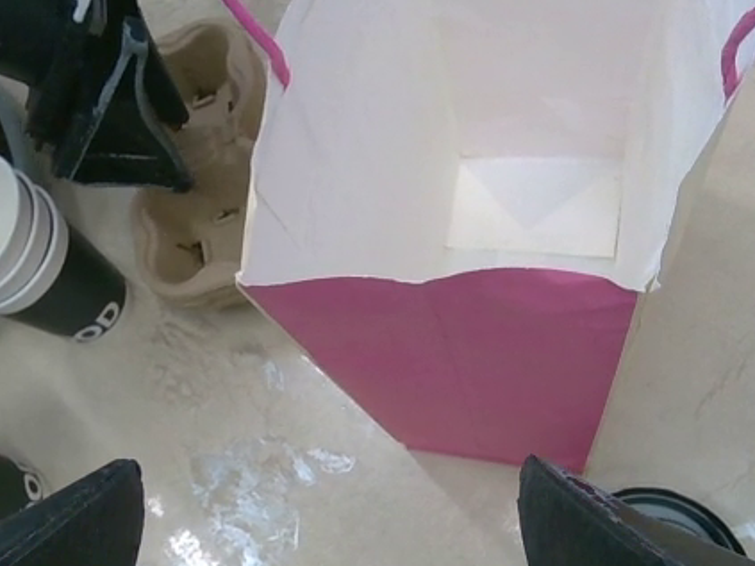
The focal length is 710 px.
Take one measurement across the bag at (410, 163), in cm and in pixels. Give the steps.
Physical span: about 12.1 cm
Endpoints: (260, 133), (684, 218)
Span in pixels = sqrt((684 - 260)^2 + (218 - 133)^2) = 432 px
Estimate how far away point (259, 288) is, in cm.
19.6
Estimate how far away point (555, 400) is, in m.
0.267
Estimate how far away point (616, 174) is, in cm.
45.0
